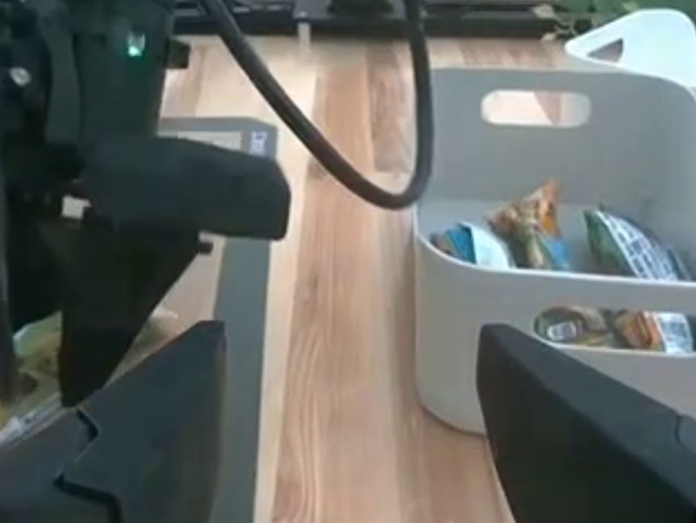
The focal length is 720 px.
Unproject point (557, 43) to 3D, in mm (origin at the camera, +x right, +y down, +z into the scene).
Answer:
(200, -211, 707)

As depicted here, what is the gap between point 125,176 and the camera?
0.686 ft

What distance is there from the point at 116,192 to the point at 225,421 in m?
0.115

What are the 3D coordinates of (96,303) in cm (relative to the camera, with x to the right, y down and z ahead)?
(-9.0, 1.5, 25.1)

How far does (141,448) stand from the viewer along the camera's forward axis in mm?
66

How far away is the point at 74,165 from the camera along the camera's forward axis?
0.243 metres

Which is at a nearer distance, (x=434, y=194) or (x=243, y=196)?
(x=243, y=196)

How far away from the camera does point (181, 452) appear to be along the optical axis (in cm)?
7.7

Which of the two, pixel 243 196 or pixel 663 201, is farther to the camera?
pixel 663 201

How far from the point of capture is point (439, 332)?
0.869 feet

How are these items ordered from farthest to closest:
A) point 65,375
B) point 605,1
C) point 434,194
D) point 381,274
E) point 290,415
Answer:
point 605,1 → point 434,194 → point 381,274 → point 290,415 → point 65,375

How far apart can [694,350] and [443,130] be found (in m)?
0.199

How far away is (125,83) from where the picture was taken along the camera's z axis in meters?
0.249

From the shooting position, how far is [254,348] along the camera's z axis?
1.060ft

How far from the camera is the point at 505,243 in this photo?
1.178 ft

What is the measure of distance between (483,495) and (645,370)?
7.1cm

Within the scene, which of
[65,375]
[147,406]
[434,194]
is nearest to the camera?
[147,406]

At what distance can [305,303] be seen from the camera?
1.161 ft

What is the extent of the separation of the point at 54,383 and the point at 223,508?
0.086 metres

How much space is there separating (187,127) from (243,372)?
0.264 m

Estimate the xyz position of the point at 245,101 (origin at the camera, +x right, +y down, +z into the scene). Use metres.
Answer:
(-0.082, -0.127, 0.563)

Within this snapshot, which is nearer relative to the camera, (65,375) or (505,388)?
(505,388)

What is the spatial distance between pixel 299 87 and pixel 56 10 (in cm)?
37.1
